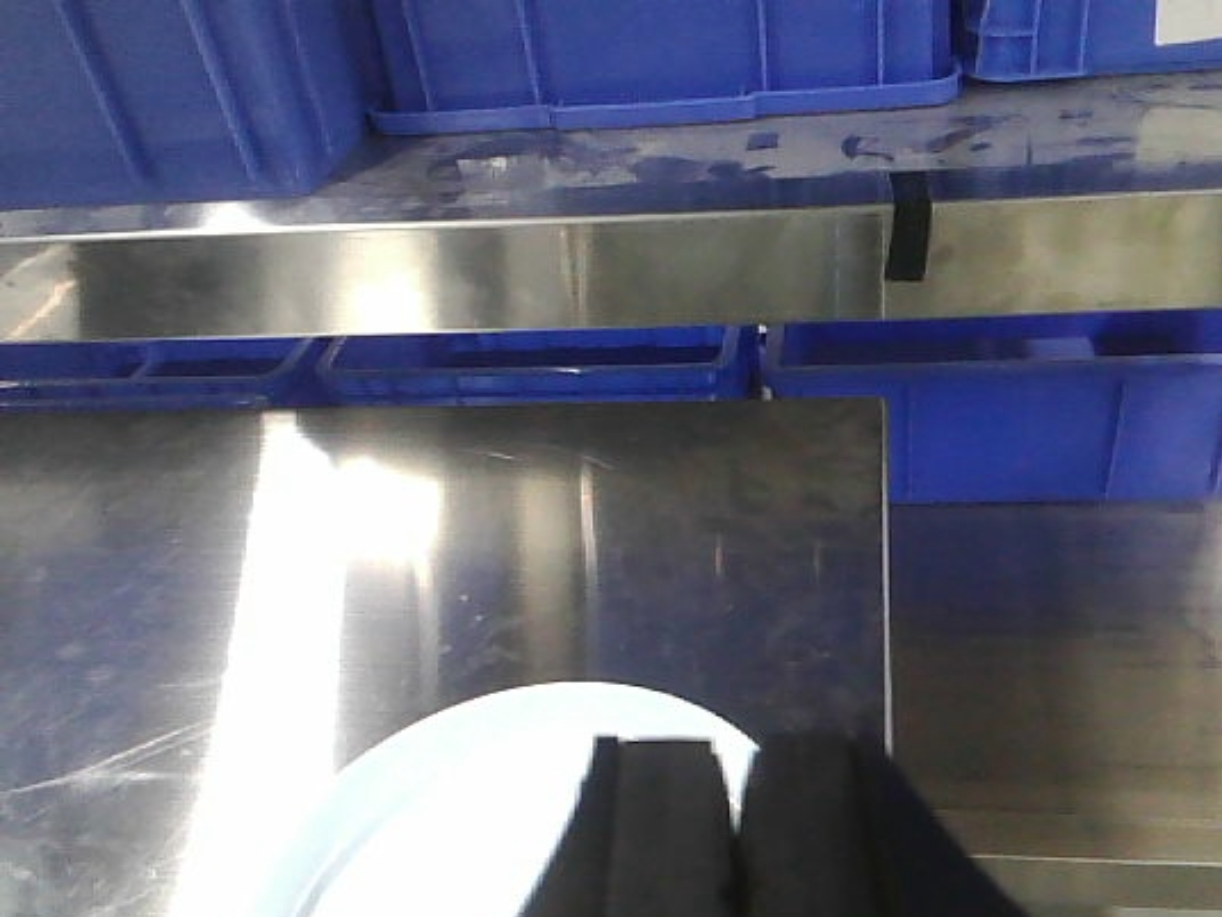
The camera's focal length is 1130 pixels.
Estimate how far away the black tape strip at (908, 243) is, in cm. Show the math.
Physical size ≈ 5.2 cm
Edges: (906, 282), (912, 172)
Size in pixels = √((912 - 906)² + (282 - 172)²) = 110 px
Distance = focal length · physical size / size in pixels = 1130 · 5.2 / 110 = 53.4 cm
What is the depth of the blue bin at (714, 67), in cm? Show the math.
Physical size ≈ 32.6 cm
Edges: (386, 67), (956, 67)
Size in pixels = 956 - 386 = 570 px
Distance = focal length · physical size / size in pixels = 1130 · 32.6 / 570 = 64.6 cm
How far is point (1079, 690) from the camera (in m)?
0.925
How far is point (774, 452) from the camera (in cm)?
53.5
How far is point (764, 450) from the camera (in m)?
0.537
